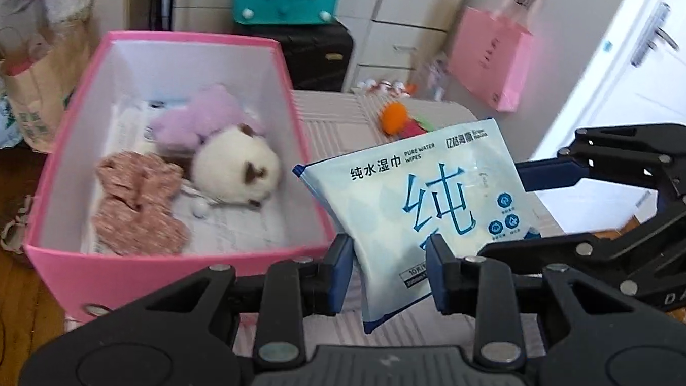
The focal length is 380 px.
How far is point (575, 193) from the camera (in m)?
1.295
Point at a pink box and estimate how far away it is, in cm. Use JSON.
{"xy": [135, 66], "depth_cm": 35.4}
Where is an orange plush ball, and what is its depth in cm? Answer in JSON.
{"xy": [395, 117], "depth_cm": 52.3}
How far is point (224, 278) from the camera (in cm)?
9.1
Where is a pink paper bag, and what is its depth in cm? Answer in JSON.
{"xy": [490, 55], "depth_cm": 115.8}
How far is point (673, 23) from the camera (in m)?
0.856
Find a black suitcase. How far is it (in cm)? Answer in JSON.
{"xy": [315, 51], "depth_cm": 102.9}
